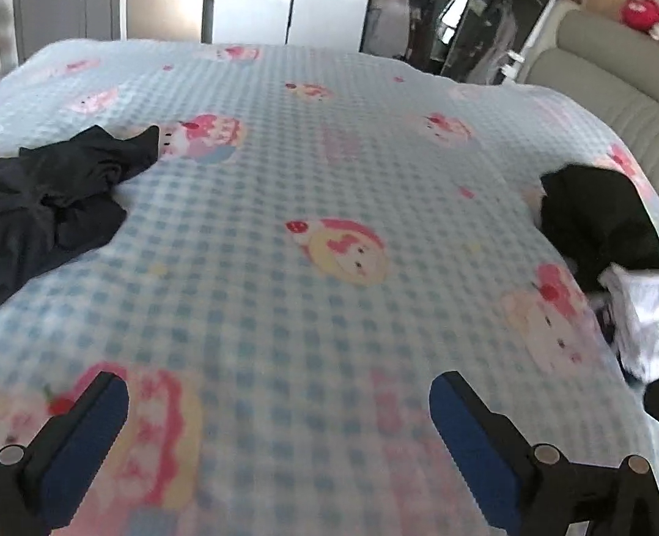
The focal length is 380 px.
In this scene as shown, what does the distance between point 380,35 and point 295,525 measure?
2.151 metres

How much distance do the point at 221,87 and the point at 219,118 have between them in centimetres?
18.7

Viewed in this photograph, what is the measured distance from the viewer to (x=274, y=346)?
12.85 inches

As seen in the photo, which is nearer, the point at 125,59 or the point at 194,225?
the point at 194,225

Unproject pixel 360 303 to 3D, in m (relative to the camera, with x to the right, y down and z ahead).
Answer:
(0.033, 0.036, 0.392)

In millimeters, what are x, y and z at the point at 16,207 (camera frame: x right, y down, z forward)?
(-365, -73, 327)

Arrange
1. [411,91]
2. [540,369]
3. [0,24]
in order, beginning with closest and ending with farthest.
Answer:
[540,369], [411,91], [0,24]

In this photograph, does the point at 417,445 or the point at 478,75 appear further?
the point at 478,75

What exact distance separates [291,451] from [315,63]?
109.7 cm

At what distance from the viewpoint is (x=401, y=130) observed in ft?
2.589

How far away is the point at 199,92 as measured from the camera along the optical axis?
2.484 feet

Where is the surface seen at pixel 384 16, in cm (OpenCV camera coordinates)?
(34.3, -134.4, 169.7)

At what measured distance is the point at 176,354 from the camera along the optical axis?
294 mm

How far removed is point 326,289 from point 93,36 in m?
2.726

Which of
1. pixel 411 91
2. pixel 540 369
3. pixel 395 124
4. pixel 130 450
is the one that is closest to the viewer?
pixel 130 450

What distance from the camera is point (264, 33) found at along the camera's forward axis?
66.04 inches

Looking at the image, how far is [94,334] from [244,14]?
1909mm

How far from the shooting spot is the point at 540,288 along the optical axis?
48.0 centimetres

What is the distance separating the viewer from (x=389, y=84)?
1003 millimetres

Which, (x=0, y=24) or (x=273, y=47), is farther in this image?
(x=0, y=24)

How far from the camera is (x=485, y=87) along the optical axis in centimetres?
109.6

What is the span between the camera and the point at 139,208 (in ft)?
1.436

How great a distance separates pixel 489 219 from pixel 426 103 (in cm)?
53.1
